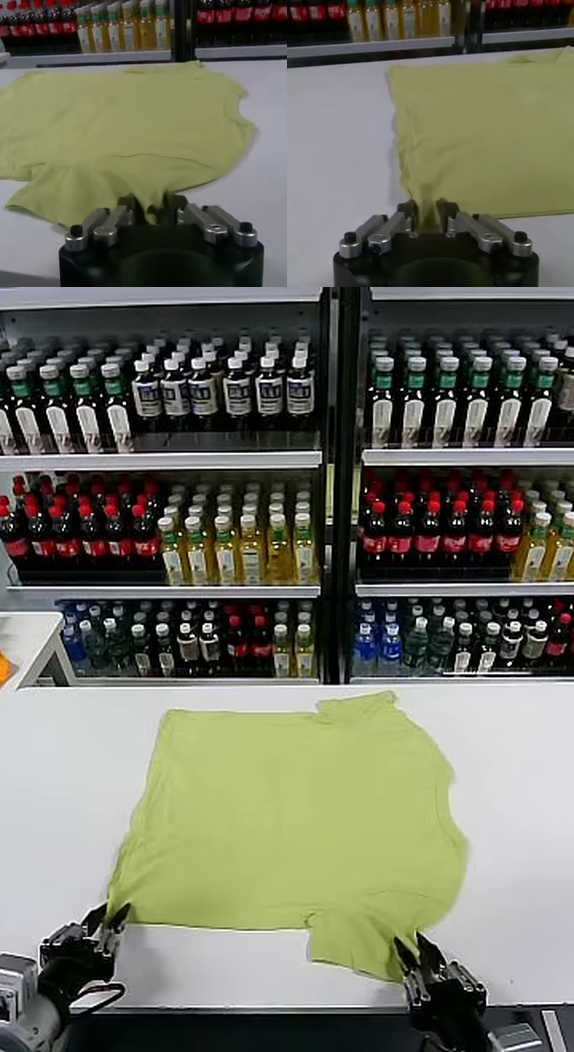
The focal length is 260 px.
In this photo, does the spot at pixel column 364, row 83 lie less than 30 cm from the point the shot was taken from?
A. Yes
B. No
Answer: B
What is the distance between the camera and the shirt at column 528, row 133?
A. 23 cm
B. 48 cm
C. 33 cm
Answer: C
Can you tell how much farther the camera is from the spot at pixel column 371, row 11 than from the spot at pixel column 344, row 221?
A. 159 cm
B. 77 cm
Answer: B
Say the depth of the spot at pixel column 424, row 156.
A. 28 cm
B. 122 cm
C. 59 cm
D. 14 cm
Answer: A
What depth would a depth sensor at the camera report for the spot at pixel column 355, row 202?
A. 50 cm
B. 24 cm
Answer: B
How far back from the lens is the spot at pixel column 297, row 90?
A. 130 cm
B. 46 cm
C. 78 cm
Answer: B
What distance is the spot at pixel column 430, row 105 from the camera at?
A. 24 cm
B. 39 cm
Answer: B
